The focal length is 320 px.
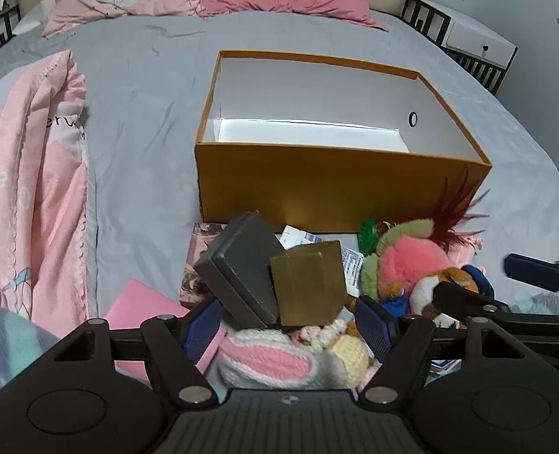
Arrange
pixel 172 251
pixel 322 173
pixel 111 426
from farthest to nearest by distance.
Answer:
1. pixel 172 251
2. pixel 322 173
3. pixel 111 426

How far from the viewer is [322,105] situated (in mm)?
455

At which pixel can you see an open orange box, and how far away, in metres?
[330, 194], 0.299 metres

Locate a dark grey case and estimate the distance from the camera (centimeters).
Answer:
(241,271), 23.6 centimeters

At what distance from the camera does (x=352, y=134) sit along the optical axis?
473 mm

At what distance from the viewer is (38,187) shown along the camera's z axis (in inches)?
11.25

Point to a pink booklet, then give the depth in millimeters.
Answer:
(139, 304), 264 millimeters

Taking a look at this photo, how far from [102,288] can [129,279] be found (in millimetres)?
32

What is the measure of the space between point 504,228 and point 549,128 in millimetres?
1237

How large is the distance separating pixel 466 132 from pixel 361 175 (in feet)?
0.544

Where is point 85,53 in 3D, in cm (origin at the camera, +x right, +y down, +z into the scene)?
(-52.1, -46.1, 63.1)

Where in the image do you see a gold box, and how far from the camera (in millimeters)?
(309, 288), 242 millimeters

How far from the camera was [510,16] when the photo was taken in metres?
1.070

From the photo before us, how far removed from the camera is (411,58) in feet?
2.635

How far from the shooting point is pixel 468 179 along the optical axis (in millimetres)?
293

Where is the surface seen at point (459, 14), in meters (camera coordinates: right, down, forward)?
(0.910, -1.090, 1.143)

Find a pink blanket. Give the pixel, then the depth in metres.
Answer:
(42, 199), 0.290 metres

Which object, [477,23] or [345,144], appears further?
[477,23]

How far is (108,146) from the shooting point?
0.410 meters

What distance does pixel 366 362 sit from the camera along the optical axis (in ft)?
0.737

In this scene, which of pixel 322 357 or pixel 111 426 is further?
pixel 322 357

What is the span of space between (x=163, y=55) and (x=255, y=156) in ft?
1.821
